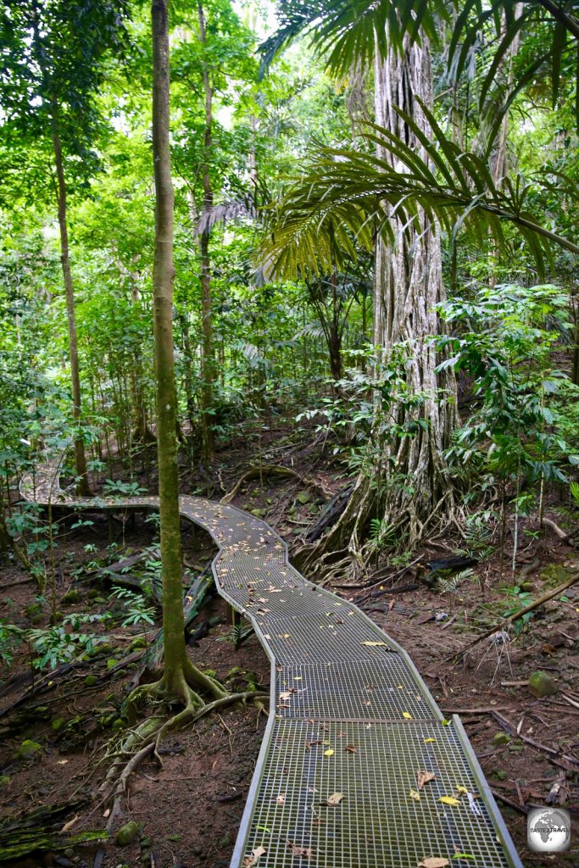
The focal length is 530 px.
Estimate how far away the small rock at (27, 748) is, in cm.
380.1
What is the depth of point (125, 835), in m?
2.40
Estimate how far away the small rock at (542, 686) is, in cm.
285.5
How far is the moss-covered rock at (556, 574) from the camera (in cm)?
379.7
